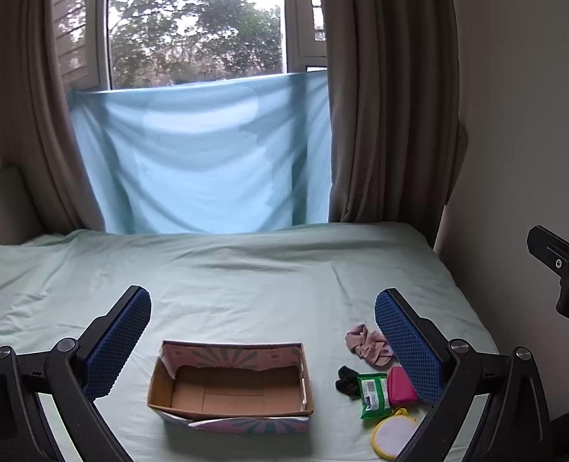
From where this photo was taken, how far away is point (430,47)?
27.9 inches from the camera.
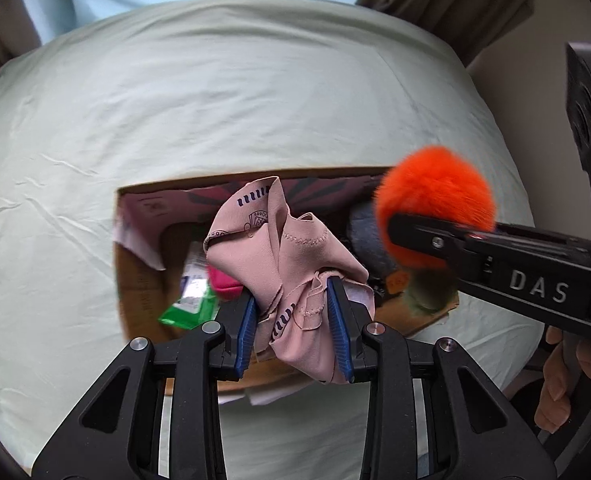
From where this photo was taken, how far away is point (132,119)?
9.5 inches from the camera.
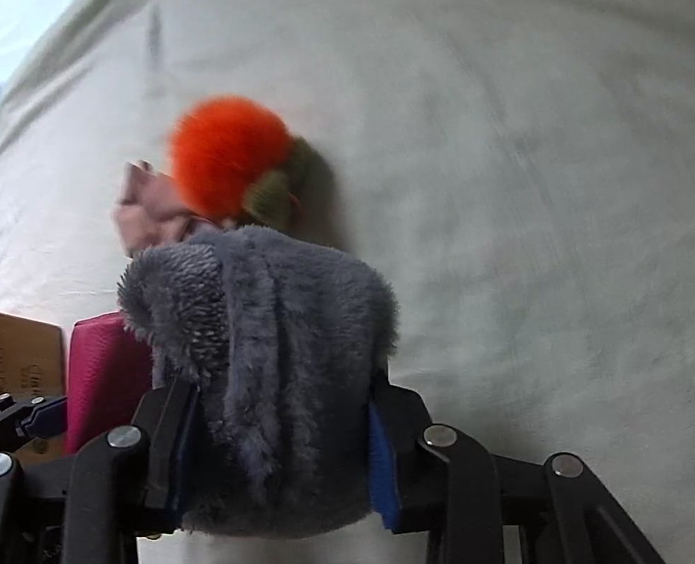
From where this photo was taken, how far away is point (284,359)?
3.7 inches from the camera.
